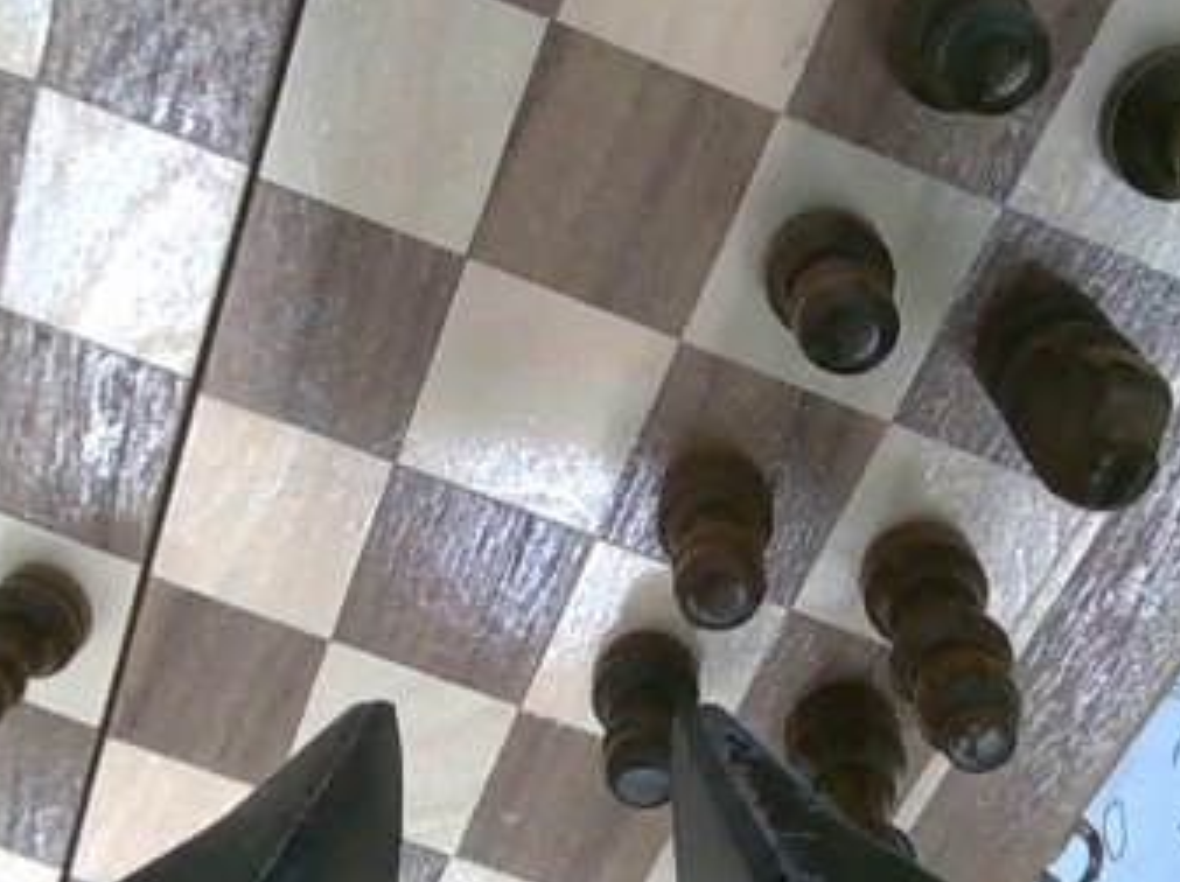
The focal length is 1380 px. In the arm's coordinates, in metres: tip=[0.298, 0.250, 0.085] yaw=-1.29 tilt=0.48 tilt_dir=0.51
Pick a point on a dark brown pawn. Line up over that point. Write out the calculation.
Dark brown pawn: at (922, 568)
Where the gripper would land: (570, 566)
Offset right in the picture ≈ 0.047 m
Offset up in the picture ≈ 0.005 m
Picture right, in the arm's axes = (cos(yaw), sin(yaw)) = (cos(-1.29), sin(-1.29)) = (0.277, -0.961)
Picture up, in the arm's axes = (-sin(yaw), cos(yaw)) = (0.961, 0.277)
Move = offset right * picture right + offset up * picture up = 0.047 * (0.277, -0.961) + 0.005 * (0.961, 0.277) = (0.018, -0.044) m
Goal = tip + move = (0.298, 0.250) + (0.018, -0.044) = (0.316, 0.206) m
Distance to move = sqrt(0.018^2 + (-0.044)^2) = 0.048 m
Already lined up (within 0.02 m)? 0.048 >= 0.02, so no
